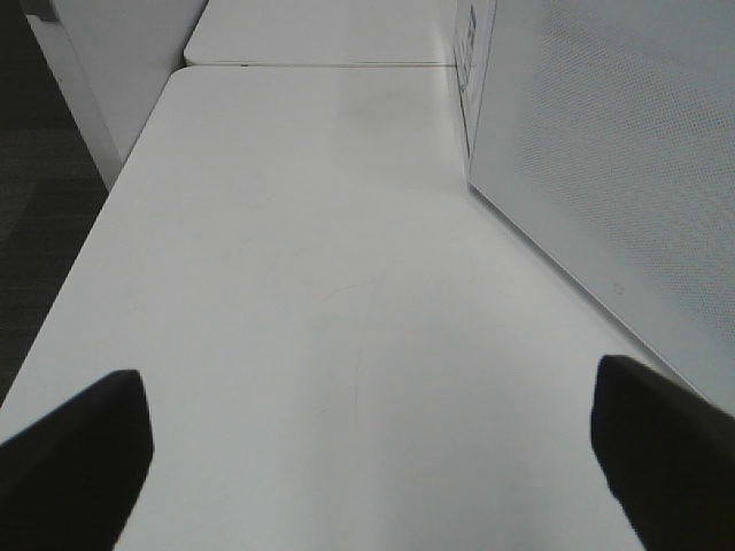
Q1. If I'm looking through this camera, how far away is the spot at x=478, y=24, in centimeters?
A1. Its depth is about 51 cm.

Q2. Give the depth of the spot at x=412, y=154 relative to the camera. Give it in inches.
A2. About 23 in.

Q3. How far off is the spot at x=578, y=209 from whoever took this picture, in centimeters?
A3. Maybe 42 cm.

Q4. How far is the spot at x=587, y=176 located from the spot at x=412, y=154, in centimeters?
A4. The distance is about 22 cm.

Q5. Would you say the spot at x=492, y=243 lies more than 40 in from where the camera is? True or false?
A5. False.

